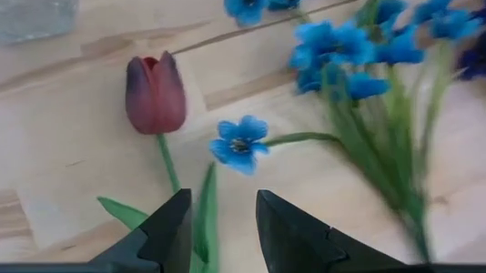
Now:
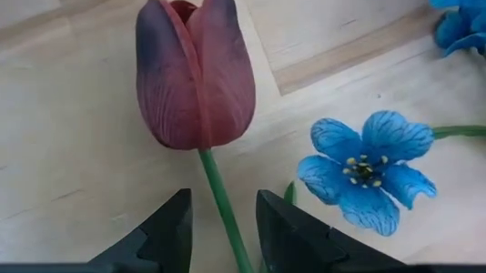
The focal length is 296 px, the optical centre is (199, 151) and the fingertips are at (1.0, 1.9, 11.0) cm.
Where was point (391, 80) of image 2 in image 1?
[273, 105]
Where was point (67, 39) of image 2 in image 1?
[85, 73]
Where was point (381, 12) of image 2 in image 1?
[264, 68]
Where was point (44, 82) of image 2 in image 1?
[69, 96]
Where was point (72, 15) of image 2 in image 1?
[88, 60]
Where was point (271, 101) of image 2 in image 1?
[201, 113]
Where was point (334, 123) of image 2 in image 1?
[227, 122]
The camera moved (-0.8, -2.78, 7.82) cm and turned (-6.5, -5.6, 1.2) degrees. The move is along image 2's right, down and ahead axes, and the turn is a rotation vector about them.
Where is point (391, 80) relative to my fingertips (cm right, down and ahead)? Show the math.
Same point in image 1: (273, 105)
Lens distortion: small
Corrected for the turn = (273, 105) rotated by (6.5, 5.6, -1.2) degrees = (306, 66)
Shift in x = 306 - 391 = -85 px
Pixels from centre = 306 - 199 = 107 px
Depth = (focal length × move right - pixels from centre × move ahead) / shift = (296 × (-0.8) - 107 × 7.82) / (-85) = (-236.8 - 836.74) / (-85) = -1073.54 / (-85) = 12.6 cm
Right of the camera = (x - centre x) × depth / focal length = (391 - 199) × 12.6 / 296 = 8.2 cm
Down from the camera = (y - centre y) × depth / focal length = (80 - 151) × 12.6 / 296 = -3.0 cm
From the fingertips = (right, down, depth) - fingertips = (8.2, -3.0, 12.6) - (1.0, 1.9, 11.0) = (7.2, -4.9, 1.6) cm
Would the fingertips close on that exact spot? no
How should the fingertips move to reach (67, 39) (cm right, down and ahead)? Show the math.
Same point in image 1: (85, 73)
Lens distortion: small
Corrected for the turn = (85, 73) rotated by (6.5, 5.6, -1.2) degrees = (112, 41)
Shift in x = 112 - 67 = 45 px
Pixels from centre = 112 - 199 = -87 px
Depth = (focal length × move right - pixels from centre × move ahead) / shift = (296 × (-0.8) - (-87) × 7.82) / 45 = (-236.8 - (-680.34)) / 45 = 443.54 / 45 = 9.9 cm
Right of the camera = (x - centre x) × depth / focal length = (67 - 199) × 9.9 / 296 = -4.4 cm
Down from the camera = (y - centre y) × depth / focal length = (39 - 151) × 9.9 / 296 = -3.7 cm
From the fingertips = (right, down, depth) - fingertips = (-4.4, -3.7, 9.9) - (1.0, 1.9, 11.0) = (-5.4, -5.6, -1.1) cm
Would the fingertips close on that exact spot? no
